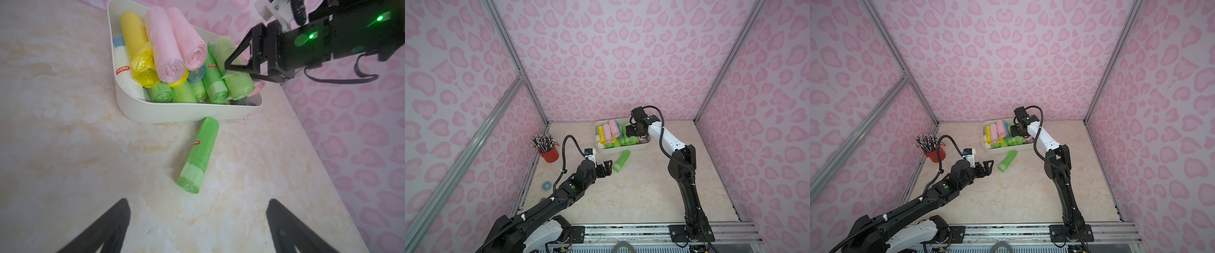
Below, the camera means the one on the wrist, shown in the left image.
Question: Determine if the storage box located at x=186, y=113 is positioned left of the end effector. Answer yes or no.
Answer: yes

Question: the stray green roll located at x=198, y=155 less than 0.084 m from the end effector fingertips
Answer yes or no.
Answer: no

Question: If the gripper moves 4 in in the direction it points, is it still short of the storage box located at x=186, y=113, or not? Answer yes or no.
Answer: yes

